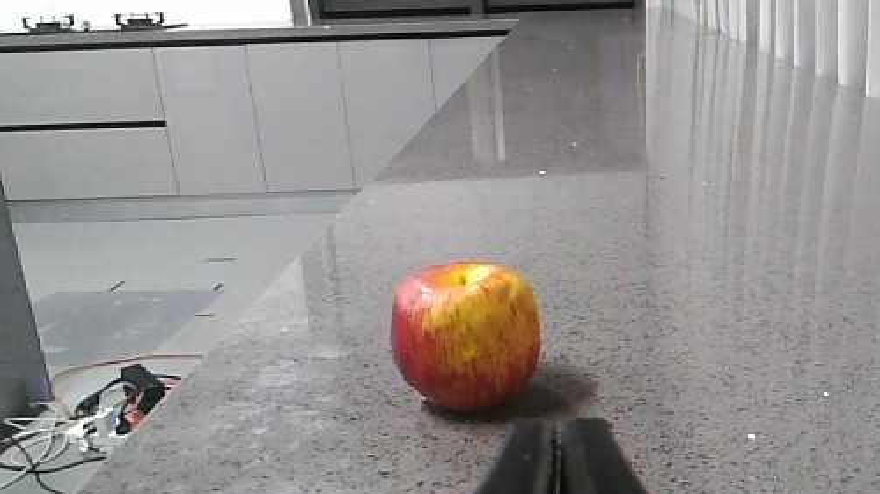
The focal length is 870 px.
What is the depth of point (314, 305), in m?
0.572
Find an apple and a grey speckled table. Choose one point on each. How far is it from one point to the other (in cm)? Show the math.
Apple: pixel (465, 333), depth ≈ 39.2 cm
Grey speckled table: pixel (843, 401), depth ≈ 41.4 cm
Difference in the image plane ≈ 18.1 cm
Depth difference = 41.4 - 39.2 = 2.2 cm
Straight-line distance = √(difference in the image plane² + depth difference²) = √(18.1² + 2.2²) = 18.2 cm
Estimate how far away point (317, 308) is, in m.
0.565
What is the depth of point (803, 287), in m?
0.560
